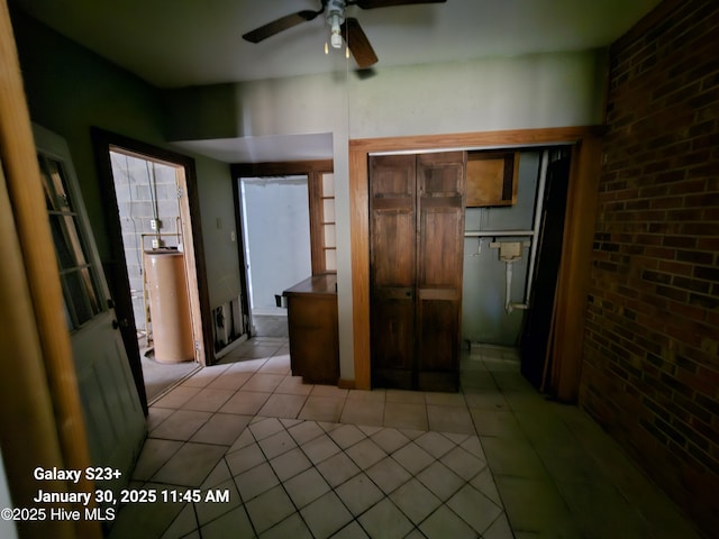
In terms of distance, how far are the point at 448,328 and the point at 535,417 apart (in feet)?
2.78

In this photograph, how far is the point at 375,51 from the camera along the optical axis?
1.91 meters

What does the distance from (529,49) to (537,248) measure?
5.14ft

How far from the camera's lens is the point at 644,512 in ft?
4.51

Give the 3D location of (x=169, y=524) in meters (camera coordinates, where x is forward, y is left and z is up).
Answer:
(1.35, 0.91, -1.23)

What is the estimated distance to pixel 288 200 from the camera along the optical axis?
13.9ft

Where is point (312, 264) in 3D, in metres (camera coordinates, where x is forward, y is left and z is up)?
(3.45, 0.57, 0.06)

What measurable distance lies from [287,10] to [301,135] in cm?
80

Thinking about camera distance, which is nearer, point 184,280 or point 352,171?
point 352,171

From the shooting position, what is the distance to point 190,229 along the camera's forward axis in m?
2.70

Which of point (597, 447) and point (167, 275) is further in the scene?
point (167, 275)

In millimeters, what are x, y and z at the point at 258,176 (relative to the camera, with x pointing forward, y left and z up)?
(3334, 1192, 1098)

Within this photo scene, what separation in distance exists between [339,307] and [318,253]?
1251 mm

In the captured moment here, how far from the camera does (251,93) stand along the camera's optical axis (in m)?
2.26

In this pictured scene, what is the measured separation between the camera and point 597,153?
76.5 inches

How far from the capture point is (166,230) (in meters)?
3.22

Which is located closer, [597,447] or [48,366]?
[48,366]

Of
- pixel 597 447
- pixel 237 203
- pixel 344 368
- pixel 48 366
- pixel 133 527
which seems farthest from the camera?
pixel 237 203

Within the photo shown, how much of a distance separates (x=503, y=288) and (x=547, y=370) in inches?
32.8

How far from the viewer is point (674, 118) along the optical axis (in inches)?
57.2

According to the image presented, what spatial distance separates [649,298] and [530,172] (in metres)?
1.54

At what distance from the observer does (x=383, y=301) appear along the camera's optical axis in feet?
7.67

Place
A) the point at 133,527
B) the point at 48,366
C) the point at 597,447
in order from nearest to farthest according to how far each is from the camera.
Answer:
1. the point at 48,366
2. the point at 133,527
3. the point at 597,447
